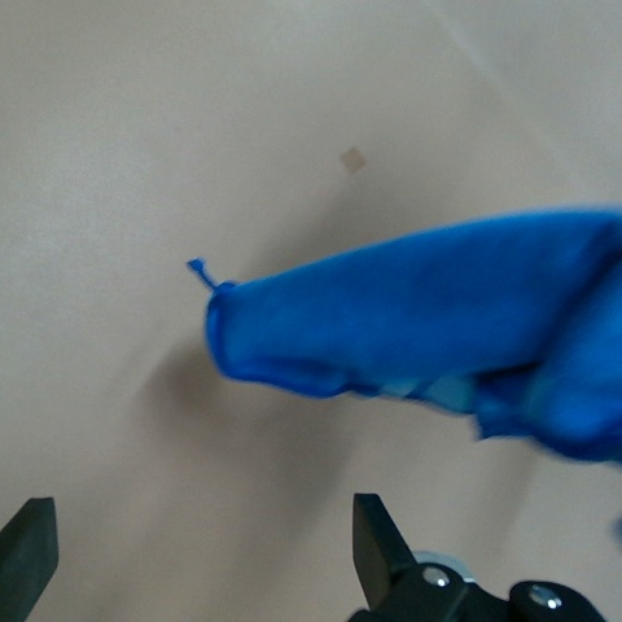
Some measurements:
TCP aim correction toward the towel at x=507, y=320 (mm; use signs: + is right and up): [127, 56]
the towel depth along approach from fingertips (mm): 58
